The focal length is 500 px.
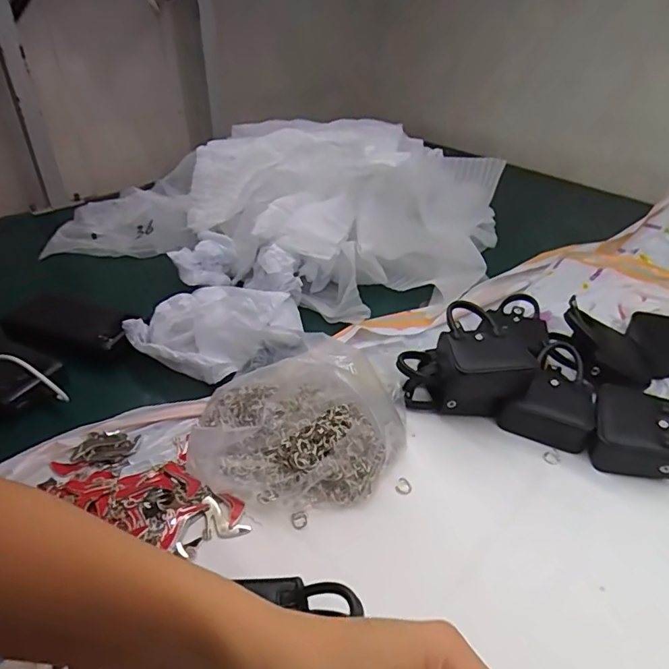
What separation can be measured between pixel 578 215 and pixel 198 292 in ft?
2.644

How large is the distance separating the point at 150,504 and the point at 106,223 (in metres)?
0.541

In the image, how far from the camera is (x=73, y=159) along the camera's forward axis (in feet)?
3.129

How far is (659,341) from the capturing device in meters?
0.540

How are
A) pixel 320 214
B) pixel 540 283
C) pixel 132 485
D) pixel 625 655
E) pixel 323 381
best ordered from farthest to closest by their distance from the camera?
pixel 540 283 > pixel 320 214 > pixel 323 381 > pixel 132 485 > pixel 625 655

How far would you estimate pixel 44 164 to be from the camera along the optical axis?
0.956 metres

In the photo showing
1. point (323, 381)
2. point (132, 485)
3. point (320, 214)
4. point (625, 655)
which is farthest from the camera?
point (320, 214)

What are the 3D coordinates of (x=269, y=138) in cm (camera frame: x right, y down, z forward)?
(-9.6, -29.0, 74.5)

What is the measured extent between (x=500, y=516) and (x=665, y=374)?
268 millimetres

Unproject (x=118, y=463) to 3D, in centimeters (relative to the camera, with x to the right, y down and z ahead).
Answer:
(-18.5, 11.1, 43.1)

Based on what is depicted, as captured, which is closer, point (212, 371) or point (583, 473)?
point (583, 473)

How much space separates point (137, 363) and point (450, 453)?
33.8 cm

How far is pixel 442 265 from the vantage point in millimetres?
657

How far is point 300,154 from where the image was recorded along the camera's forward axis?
61.9cm

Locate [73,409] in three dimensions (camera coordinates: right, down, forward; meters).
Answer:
(-0.253, 0.072, 0.486)

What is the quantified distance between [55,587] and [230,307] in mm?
326

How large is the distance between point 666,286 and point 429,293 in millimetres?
281

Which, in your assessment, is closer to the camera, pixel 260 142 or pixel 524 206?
pixel 260 142

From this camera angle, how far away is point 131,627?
226 mm

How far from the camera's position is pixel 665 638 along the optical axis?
0.324 meters

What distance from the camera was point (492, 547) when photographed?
37.4 cm

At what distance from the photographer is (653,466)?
16.04 inches

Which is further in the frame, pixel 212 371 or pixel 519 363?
pixel 212 371
